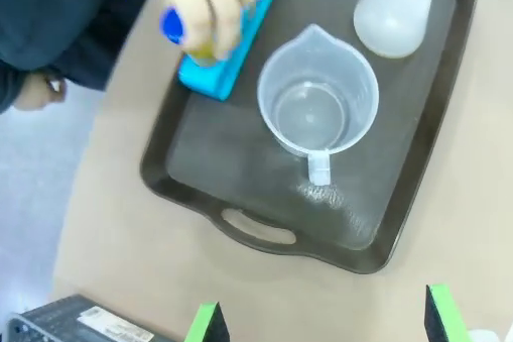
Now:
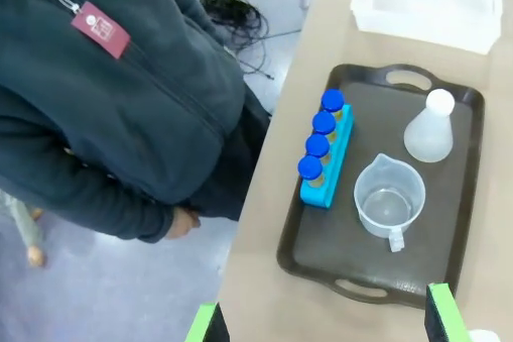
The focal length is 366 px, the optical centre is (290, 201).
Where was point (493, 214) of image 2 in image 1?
[461, 148]
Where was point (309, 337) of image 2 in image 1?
[182, 284]
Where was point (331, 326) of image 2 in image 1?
[212, 272]
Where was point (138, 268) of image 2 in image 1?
[31, 150]
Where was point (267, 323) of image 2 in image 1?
[127, 258]
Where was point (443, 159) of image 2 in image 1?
[407, 57]
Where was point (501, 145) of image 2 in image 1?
[487, 58]
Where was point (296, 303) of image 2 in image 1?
[166, 234]
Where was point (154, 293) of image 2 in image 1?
[46, 178]
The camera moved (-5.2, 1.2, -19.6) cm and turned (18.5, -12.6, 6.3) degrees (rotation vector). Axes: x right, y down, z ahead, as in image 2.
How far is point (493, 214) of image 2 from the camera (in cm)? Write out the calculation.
In image 1: (461, 148)
Lens distortion: too large to triangulate
Depth by eye: about 54.7 cm
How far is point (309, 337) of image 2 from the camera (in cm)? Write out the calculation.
In image 1: (182, 284)
Lens distortion: too large to triangulate
Depth by eye: about 56.4 cm
